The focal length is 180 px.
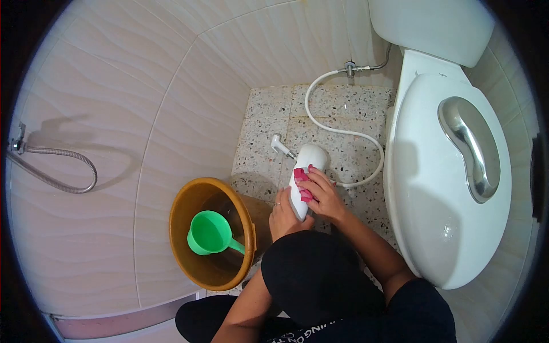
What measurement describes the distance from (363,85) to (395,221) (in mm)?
676

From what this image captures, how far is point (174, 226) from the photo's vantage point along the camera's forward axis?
1.748 ft

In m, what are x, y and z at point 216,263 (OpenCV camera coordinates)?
(-0.207, 0.301, 0.540)

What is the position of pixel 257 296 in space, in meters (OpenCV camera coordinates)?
(-0.037, 0.249, 0.307)

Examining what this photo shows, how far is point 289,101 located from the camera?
2.621ft

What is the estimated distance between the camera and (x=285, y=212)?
395 mm

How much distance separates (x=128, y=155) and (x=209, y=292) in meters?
0.84

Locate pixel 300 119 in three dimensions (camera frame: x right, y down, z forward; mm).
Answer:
(112, -267, 766)

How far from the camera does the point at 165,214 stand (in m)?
0.51

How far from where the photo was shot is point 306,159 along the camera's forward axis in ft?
1.59

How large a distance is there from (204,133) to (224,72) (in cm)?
31.5

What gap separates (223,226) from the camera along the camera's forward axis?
0.54 meters

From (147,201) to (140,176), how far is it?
8.5 centimetres

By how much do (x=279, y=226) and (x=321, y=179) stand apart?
150 millimetres

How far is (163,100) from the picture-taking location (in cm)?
45.7

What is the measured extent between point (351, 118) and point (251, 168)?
0.51 meters

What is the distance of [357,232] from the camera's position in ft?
1.23

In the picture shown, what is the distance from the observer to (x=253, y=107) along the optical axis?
0.86 m
